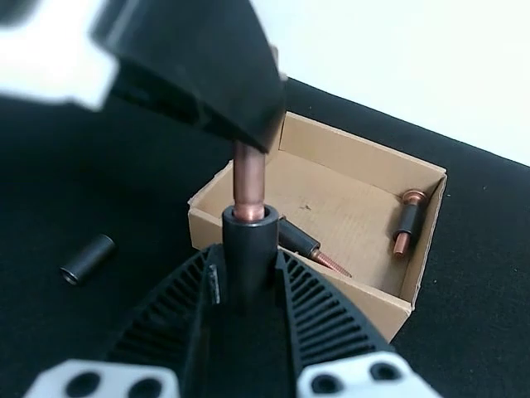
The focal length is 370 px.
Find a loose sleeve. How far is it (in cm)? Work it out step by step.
Location: (87, 259)
Endpoints: (81, 250), (95, 267)
Apparent size = √((95 - 81)² + (267 - 250)²) = 22 px
Real size ≈ 1.5 cm
Depth = focal length × real size / apparent size = 370 × 1.5 / 22 = 25.2 cm
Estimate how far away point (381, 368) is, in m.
0.078
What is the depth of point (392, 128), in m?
0.449
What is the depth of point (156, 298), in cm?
10.0
